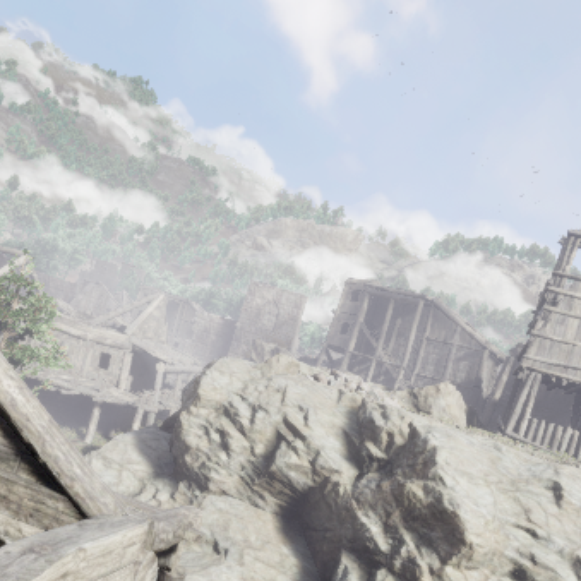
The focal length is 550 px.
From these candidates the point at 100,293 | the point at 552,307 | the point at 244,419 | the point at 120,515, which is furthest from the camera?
the point at 100,293

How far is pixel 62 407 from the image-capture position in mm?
29855

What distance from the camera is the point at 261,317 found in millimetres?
56708

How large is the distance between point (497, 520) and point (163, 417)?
30.2 metres

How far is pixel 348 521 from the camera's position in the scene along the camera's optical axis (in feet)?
41.9

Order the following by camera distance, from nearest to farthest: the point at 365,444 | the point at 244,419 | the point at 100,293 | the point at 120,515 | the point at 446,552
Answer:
1. the point at 120,515
2. the point at 446,552
3. the point at 365,444
4. the point at 244,419
5. the point at 100,293

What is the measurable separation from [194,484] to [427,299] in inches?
1172

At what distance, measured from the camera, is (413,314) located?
43.4 metres

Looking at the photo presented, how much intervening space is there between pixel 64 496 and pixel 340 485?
9223 millimetres

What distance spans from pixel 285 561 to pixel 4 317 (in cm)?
1338

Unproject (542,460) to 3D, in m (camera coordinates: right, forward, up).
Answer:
(7.00, 14.75, -4.79)

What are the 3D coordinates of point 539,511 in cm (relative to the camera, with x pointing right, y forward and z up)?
(575, 1212, -517)

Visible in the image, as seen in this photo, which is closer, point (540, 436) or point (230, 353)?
point (540, 436)

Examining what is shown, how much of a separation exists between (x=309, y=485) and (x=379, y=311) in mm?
31678

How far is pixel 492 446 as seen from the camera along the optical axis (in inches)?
556

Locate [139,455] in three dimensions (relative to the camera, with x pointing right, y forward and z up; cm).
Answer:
(-490, 1729, -544)

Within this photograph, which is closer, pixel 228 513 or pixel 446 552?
pixel 446 552

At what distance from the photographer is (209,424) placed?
16127 millimetres

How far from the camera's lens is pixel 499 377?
3101cm

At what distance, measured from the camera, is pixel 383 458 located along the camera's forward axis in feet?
45.2

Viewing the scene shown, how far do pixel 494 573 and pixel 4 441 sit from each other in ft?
33.6

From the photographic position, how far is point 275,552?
13.4m

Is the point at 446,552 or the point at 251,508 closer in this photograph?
the point at 446,552
